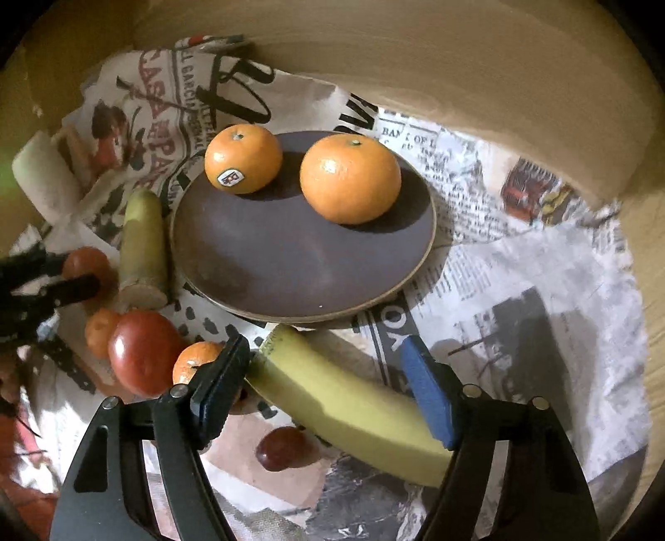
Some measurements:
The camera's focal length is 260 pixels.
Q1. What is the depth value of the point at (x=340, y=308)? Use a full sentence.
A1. From where the picture was taken, the point at (x=340, y=308) is about 13.0 cm away.

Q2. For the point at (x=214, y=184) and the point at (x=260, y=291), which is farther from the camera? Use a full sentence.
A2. Of the point at (x=214, y=184) and the point at (x=260, y=291), the one with the larger depth is the point at (x=214, y=184).

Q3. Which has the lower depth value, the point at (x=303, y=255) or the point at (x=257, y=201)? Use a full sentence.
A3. Comparing the point at (x=303, y=255) and the point at (x=257, y=201), the smaller distance from the camera belongs to the point at (x=303, y=255).

